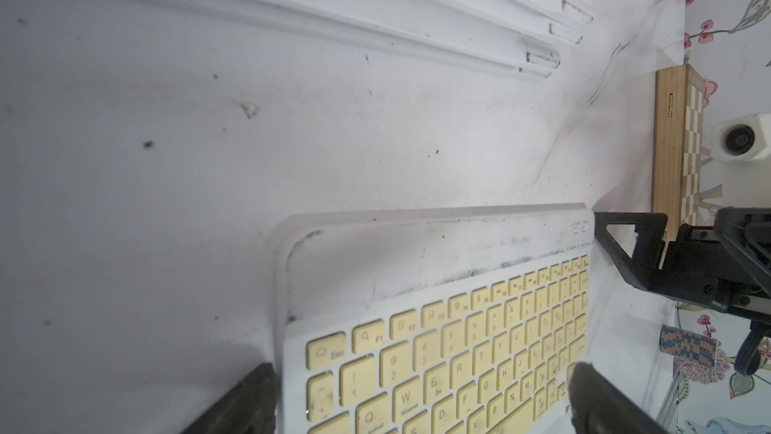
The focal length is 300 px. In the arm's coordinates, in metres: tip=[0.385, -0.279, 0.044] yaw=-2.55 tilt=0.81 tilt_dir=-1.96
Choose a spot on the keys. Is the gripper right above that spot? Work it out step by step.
Keys: at (439, 367)
Spot straight below the gripper: (379, 348)
Error right in the image ≈ 0.032 m
Error up in the image ≈ -0.019 m
Image right, in the arm's axes = (cos(yaw), sin(yaw)) = (cos(-2.55), sin(-2.55)) = (-0.830, -0.558)
Image up, in the arm's axes = (-sin(yaw), cos(yaw)) = (0.558, -0.830)
Move = error right × image right + error up × image up = 0.032 × (-0.830, -0.558) + (-0.019) × (0.558, -0.830) = (-0.037, -0.002) m
New position = tip + move = (0.385, -0.279) + (-0.037, -0.002) = (0.348, -0.281) m
Distance to move = √((-0.037)² + (-0.002)²) = 0.037 m
Lined up (within 0.02 m)? 0.037 ≥ 0.02, so no
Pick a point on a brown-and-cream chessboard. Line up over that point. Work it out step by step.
Brown-and-cream chessboard: at (672, 149)
Spot straight below the gripper: (379, 348)
Error right in the image ≈ 0.406 m
Error up in the image ≈ 0.106 m
Image right, in the arm's axes = (cos(yaw), sin(yaw)) = (cos(-2.55), sin(-2.55)) = (-0.830, -0.558)
Image up, in the arm's axes = (-sin(yaw), cos(yaw)) = (0.558, -0.830)
Move = error right × image right + error up × image up = 0.406 × (-0.830, -0.558) + 0.106 × (0.558, -0.830) = (-0.278, -0.315) m
New position = tip + move = (0.385, -0.279) + (-0.278, -0.315) = (0.107, -0.594) m
Distance to move = √((-0.278)² + (-0.315)²) = 0.420 m
Lined up before moving (within 0.02 m)? 0.420 ≥ 0.02, so no
